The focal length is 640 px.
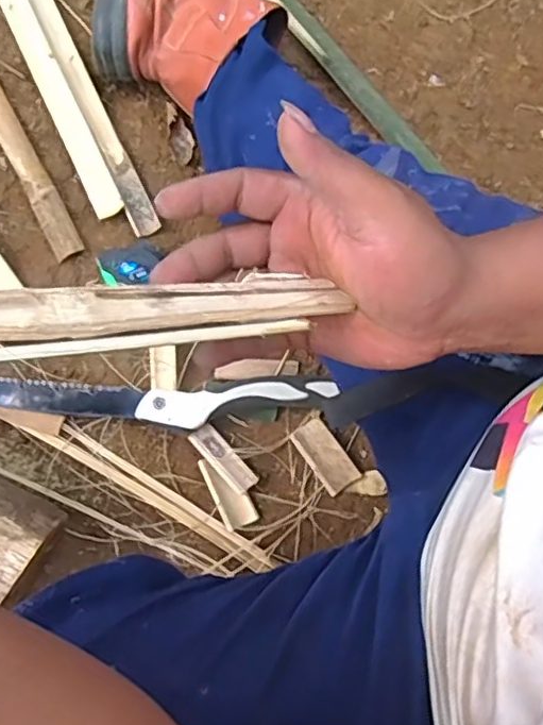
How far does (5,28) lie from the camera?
0.795 m

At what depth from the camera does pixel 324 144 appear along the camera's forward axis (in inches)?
10.53

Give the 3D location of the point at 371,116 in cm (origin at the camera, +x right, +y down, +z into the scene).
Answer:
(12.5, -31.2, 80.9)

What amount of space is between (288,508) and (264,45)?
0.518 meters

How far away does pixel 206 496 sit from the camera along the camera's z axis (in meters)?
0.730

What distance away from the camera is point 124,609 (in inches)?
13.40

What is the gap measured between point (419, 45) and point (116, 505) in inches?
27.27

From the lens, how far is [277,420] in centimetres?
75.3

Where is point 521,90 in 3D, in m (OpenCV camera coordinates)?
(0.325, -0.357, 0.854)

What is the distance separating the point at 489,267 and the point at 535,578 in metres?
0.132

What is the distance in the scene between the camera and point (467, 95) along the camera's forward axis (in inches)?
32.89

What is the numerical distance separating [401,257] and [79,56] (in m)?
0.697

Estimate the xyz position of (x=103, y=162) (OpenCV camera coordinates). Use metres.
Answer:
(-0.206, -0.245, 0.759)

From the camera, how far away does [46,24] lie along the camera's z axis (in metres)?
0.790

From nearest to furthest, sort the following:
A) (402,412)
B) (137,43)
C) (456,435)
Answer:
(456,435) < (402,412) < (137,43)

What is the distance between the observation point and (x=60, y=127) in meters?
0.778

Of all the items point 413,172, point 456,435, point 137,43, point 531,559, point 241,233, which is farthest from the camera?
point 137,43

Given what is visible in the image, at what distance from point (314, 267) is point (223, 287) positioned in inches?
2.27

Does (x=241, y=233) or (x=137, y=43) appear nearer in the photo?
(x=241, y=233)

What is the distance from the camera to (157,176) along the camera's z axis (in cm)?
78.6

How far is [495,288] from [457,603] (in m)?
0.141

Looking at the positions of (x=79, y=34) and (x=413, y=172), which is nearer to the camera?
(x=413, y=172)
